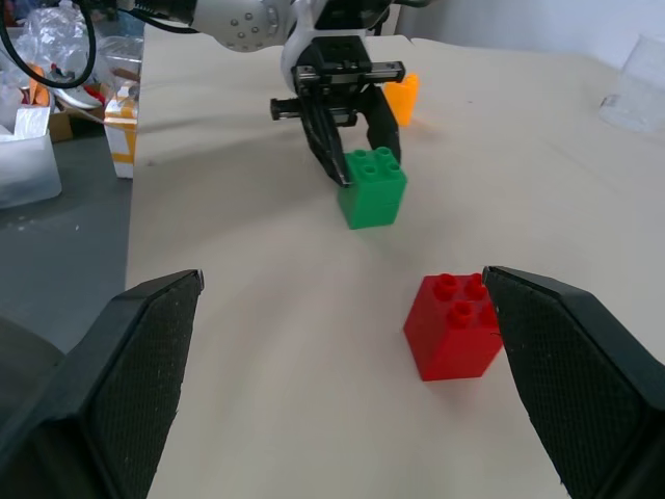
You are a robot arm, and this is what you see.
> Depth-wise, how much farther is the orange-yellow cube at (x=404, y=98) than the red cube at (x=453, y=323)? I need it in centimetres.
21.0 centimeters
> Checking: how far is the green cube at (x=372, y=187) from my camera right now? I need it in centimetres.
24.3 centimeters
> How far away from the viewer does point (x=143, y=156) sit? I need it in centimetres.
30.1 centimeters
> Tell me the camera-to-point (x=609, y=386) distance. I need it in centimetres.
6.1 centimeters
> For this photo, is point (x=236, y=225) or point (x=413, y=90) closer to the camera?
point (x=236, y=225)
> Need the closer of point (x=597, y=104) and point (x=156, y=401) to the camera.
point (x=156, y=401)
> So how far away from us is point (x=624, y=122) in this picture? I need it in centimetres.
49.4 centimeters
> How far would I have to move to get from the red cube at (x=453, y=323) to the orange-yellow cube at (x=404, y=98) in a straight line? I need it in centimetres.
26.9 centimeters
